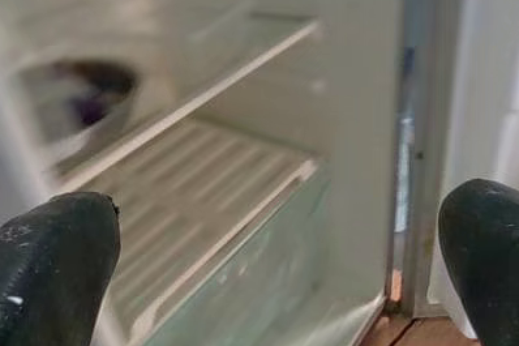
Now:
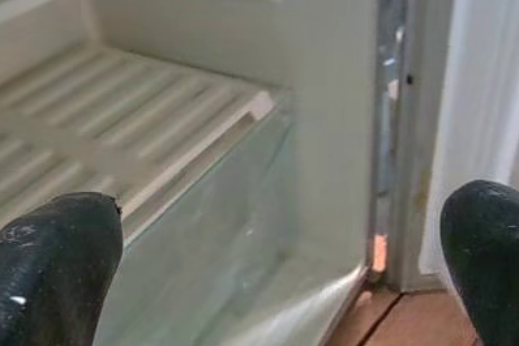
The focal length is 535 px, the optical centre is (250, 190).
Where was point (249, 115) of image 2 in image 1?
[298, 178]
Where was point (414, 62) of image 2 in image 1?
[422, 144]
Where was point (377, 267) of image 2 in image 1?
[394, 297]
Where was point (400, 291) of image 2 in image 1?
[413, 318]
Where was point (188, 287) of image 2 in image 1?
[247, 307]
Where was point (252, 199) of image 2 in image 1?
[296, 240]
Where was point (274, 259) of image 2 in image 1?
[309, 287]
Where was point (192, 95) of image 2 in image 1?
[254, 161]
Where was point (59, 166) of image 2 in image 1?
[161, 214]
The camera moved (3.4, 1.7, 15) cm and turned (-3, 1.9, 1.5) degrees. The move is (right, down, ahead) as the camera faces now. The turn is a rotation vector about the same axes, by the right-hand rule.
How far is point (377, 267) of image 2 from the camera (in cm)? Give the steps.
Match in image 1: (394, 297)
Lens distortion: small
Corrected for the turn = (394, 297) rotated by (3, -1.9, -1.5) degrees = (376, 264)
Shift in y = 264 - 267 = -3 px, too small to triangulate
Depth ≈ 62.5 cm
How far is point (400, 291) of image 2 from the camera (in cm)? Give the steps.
Match in image 1: (413, 318)
Lens distortion: small
Corrected for the turn = (413, 318) rotated by (3, -1.9, -1.5) degrees = (395, 284)
Shift in y = 284 - 291 = -7 px, too small to triangulate
Depth ≈ 63.0 cm
